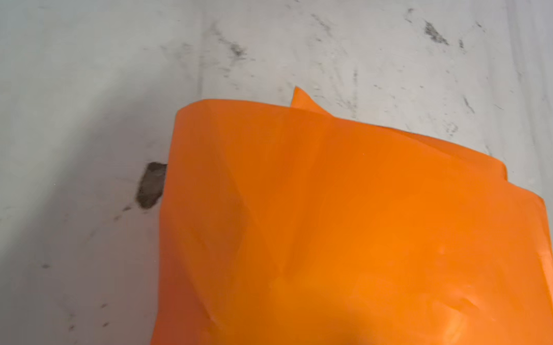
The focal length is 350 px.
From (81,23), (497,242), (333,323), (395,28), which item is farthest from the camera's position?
(395,28)

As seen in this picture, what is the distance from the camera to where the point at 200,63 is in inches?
8.18

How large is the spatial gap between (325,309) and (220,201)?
45 mm

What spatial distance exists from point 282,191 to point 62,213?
0.109 m

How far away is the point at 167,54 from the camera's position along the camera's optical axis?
0.202m

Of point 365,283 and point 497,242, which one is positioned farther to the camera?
point 497,242

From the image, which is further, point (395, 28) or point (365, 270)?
point (395, 28)

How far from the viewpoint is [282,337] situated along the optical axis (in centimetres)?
9.4

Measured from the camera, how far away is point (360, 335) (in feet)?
0.321

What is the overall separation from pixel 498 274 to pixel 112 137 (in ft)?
0.589

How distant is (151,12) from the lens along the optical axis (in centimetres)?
20.5

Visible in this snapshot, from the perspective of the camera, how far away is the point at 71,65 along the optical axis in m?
0.181

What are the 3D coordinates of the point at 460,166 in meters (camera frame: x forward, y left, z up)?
(0.136, -0.075, 0.002)

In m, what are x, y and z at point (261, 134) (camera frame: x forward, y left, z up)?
(0.121, 0.005, 0.012)

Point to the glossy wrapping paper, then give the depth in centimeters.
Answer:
[350,228], 10.9 centimeters

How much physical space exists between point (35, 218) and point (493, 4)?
426mm

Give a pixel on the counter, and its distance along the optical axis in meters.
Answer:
[1, 93], 0.166 meters

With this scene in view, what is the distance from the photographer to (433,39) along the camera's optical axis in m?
0.299

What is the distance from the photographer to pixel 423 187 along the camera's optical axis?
0.125m
